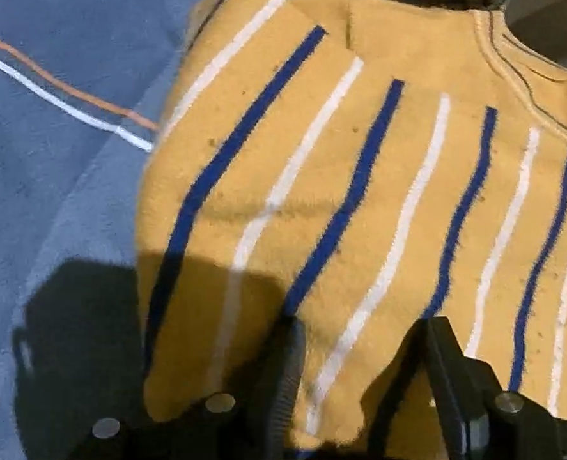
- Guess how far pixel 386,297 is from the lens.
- The camera is 11 cm from pixel 386,297.
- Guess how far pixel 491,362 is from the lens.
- The camera is 12 cm from pixel 491,362.
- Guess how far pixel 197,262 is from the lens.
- The camera is 11 cm from pixel 197,262.
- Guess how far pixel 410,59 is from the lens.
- The camera is 16 cm from pixel 410,59.
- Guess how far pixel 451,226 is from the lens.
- The camera is 13 cm from pixel 451,226.
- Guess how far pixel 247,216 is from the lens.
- The camera is 11 cm from pixel 247,216.
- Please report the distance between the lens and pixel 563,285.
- Approximately 13 cm.
